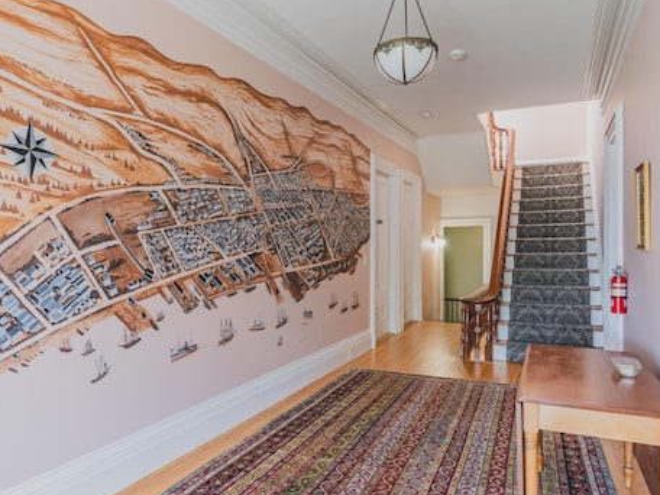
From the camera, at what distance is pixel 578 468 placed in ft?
8.75

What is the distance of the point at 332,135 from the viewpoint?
4552 millimetres

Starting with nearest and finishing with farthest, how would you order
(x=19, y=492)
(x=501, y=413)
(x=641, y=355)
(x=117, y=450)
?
(x=19, y=492)
(x=117, y=450)
(x=641, y=355)
(x=501, y=413)

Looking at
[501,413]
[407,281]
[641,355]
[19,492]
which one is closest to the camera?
[19,492]

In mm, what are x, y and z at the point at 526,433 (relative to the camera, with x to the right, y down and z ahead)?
(771, 730, 1875)

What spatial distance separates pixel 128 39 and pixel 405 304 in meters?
5.39

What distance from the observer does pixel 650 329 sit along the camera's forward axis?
2.66 m

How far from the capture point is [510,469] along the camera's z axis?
8.65 ft

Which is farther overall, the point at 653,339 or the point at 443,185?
the point at 443,185

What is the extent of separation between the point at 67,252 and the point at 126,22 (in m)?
1.24

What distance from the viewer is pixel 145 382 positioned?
2.51 meters

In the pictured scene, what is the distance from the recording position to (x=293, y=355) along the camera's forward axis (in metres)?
3.88

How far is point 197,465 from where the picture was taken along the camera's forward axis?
8.78 feet

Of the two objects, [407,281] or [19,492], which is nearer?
[19,492]

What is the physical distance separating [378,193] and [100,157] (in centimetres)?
404

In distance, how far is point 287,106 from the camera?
381cm

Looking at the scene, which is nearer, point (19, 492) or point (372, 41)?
point (19, 492)

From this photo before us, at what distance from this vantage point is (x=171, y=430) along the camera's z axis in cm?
269

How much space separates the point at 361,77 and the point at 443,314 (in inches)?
286

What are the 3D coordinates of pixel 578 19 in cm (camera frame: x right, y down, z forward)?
(176, -162, 329)

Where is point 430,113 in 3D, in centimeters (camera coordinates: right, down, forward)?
(122, -164, 566)

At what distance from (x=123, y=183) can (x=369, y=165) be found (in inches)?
137

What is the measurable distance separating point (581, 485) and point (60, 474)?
2546 mm
